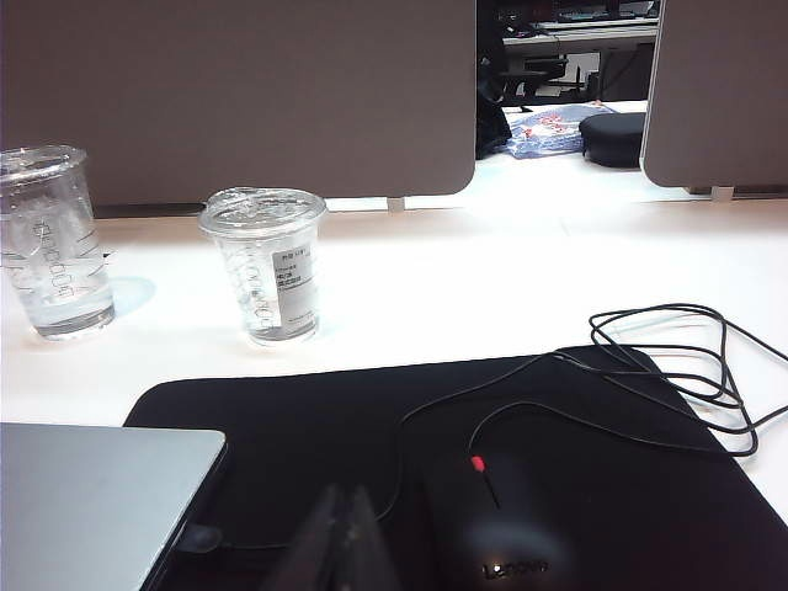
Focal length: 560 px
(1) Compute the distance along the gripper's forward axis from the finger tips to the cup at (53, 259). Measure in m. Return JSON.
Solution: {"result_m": 0.32}
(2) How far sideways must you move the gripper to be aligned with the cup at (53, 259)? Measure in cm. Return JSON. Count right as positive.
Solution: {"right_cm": -27}
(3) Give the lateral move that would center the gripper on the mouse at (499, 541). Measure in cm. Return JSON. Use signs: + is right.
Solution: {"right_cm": 5}
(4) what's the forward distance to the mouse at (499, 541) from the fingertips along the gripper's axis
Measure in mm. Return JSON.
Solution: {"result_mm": 88}
